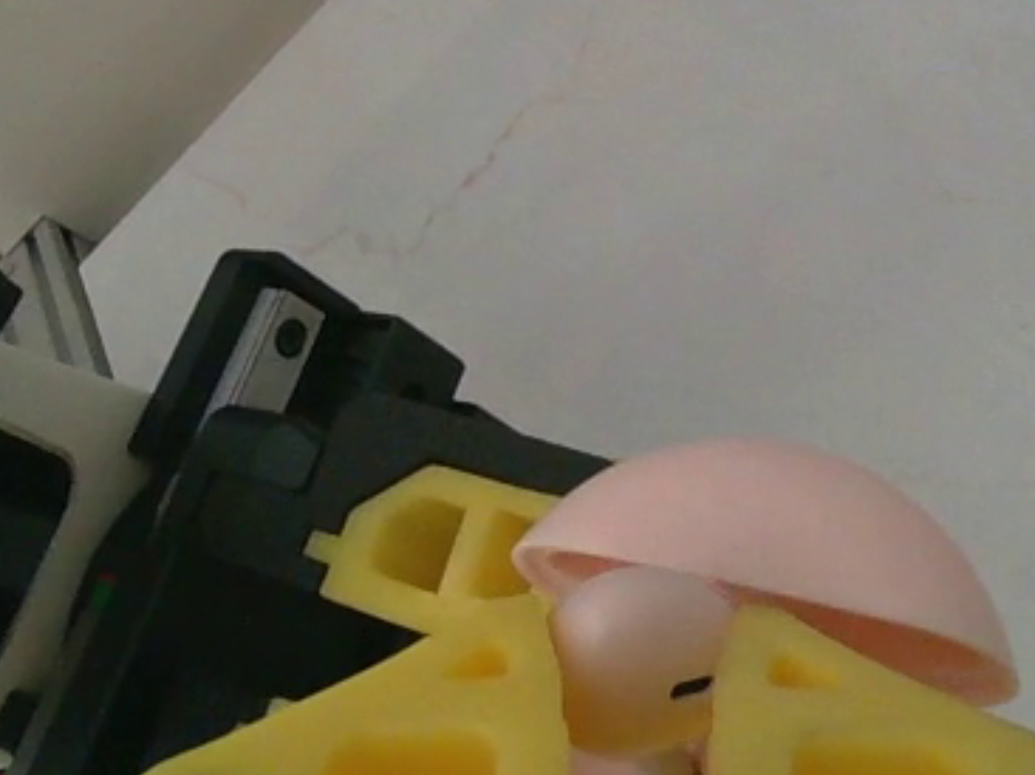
What's the camera depth reading for the pale pinkish-white earbud in centimetres?
Answer: approx. 8.3 cm
Tell me the width of the pale pinkish-white earbud in the real world. I need it in centimetres.
Answer: approx. 1.2 cm
